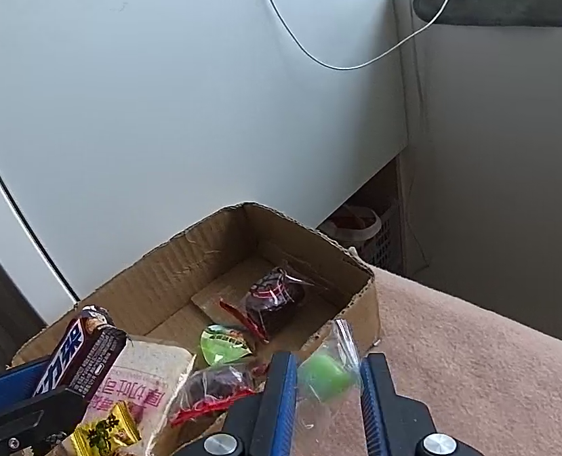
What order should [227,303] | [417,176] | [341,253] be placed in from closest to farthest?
[341,253]
[227,303]
[417,176]

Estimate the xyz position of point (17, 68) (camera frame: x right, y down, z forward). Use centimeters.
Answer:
(-22.2, -13.5, 28.0)

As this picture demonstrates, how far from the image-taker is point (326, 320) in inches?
12.51

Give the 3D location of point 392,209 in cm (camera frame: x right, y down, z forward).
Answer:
(23.1, -4.1, 84.8)

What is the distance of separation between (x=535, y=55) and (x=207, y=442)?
640 millimetres

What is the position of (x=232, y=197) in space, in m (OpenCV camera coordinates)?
(-0.059, -0.037, 0.502)

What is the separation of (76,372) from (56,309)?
235 mm

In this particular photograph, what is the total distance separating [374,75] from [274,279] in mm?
458

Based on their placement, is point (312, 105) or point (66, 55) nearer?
point (66, 55)

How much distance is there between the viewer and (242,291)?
36.2cm

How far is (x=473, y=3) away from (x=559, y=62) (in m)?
0.16

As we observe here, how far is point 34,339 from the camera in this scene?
29.0 centimetres

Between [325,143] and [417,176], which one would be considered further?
[417,176]

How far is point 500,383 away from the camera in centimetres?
23.7

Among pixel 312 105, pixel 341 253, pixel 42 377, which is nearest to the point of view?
pixel 42 377

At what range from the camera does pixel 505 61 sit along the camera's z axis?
0.54 meters

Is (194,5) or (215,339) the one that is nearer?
(215,339)

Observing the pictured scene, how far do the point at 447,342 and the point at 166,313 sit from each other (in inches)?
9.39

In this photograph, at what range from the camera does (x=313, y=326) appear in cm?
31.6

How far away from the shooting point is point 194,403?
22.3 cm

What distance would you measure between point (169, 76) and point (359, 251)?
0.54m

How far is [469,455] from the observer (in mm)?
68

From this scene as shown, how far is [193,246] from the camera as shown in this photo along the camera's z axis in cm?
36.4
